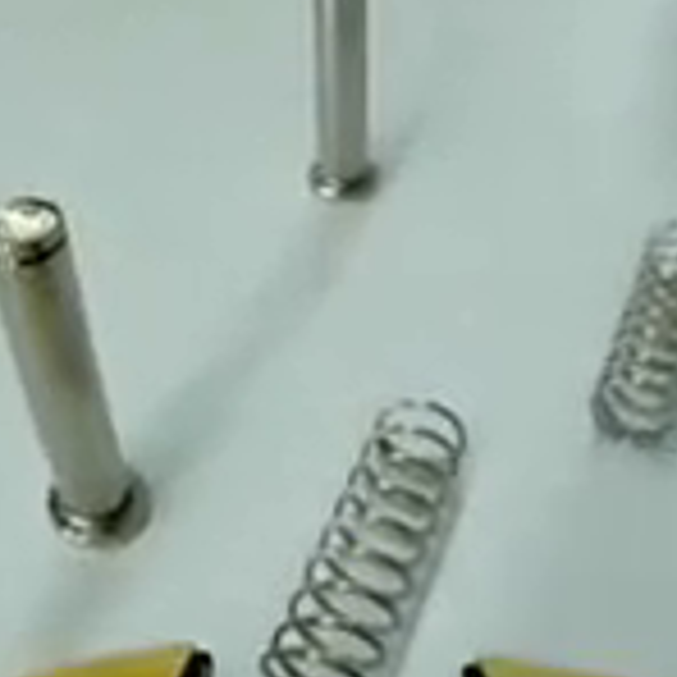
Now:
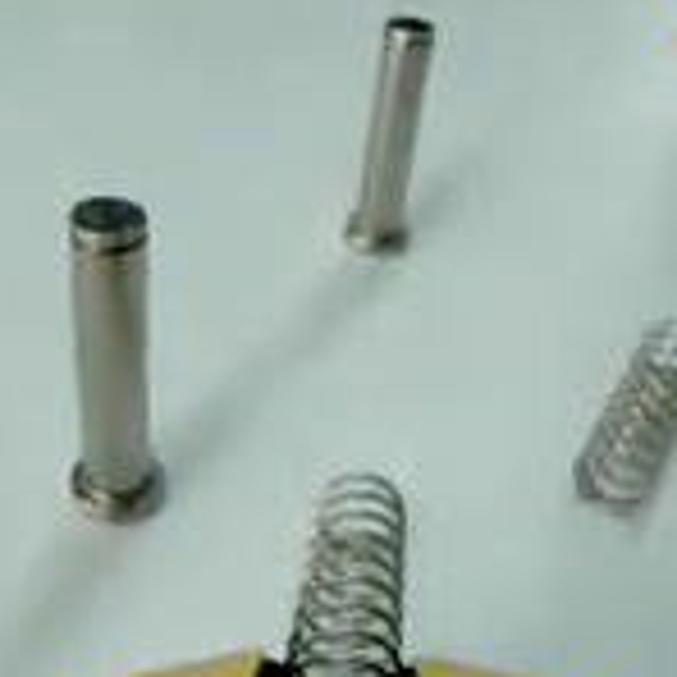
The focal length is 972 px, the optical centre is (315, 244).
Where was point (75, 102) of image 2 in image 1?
[13, 96]
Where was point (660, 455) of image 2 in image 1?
out of view
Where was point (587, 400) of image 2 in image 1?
[597, 325]
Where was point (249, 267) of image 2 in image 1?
[212, 239]
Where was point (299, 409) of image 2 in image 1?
[284, 386]
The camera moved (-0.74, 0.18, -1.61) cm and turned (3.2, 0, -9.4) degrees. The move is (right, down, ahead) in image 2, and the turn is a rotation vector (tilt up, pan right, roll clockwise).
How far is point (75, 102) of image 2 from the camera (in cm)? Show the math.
Same point in image 1: (13, 96)
Lens distortion: too large to triangulate
Estimated depth ~ 29.6 cm
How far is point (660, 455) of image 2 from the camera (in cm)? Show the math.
Same point in image 1: out of view, so can't triangulate
Estimated depth ~ 18.6 cm
